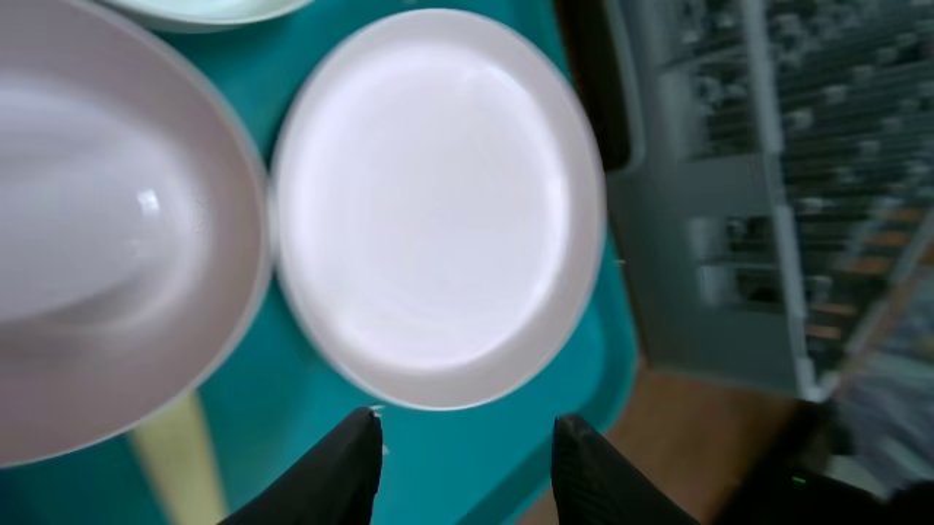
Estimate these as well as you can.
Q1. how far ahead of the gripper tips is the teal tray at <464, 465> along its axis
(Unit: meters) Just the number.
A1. 0.114

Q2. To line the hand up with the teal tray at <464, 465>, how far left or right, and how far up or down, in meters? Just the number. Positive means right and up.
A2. -0.002, -0.142

